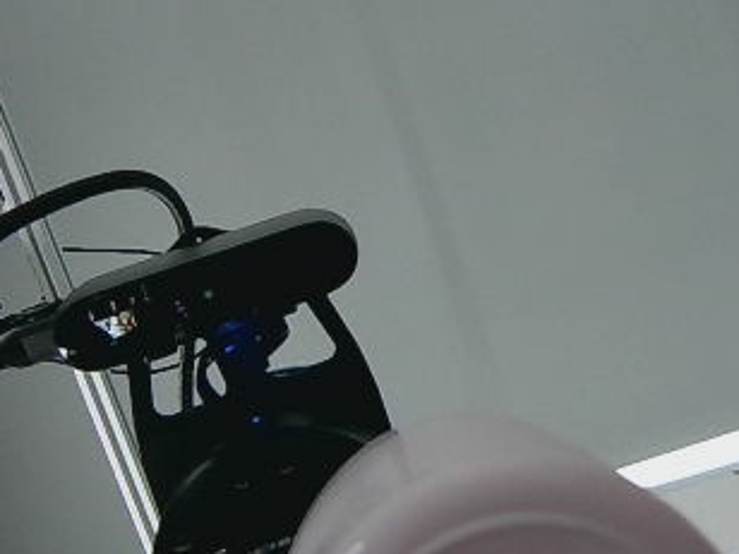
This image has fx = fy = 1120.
Q1. What's the depth of the point at <341, 502> in this frame?
A) 0.15 meters
B) 0.60 meters
C) 0.30 meters
A1. A) 0.15 meters

Q2. How far do you reckon the point at <341, 502> is from the point at <13, 514>?
A) 1.73 meters
B) 2.44 meters
C) 1.23 meters
D) 3.43 meters
A2. B) 2.44 meters

Q3. How far does the camera sit from the point at <689, 13>?
A) 1.22 meters
B) 0.72 meters
C) 2.05 meters
D) 3.45 meters
A3. C) 2.05 meters

Q4. The point at <569, 245> is how far from the camera?
A) 1.48 meters
B) 2.18 meters
A4. B) 2.18 meters

Q5. How far does the point at <581, 262> sit from the point at <224, 46>?
A) 3.85 meters
B) 8.38 meters
C) 0.81 meters
D) 1.77 meters
A5. C) 0.81 meters

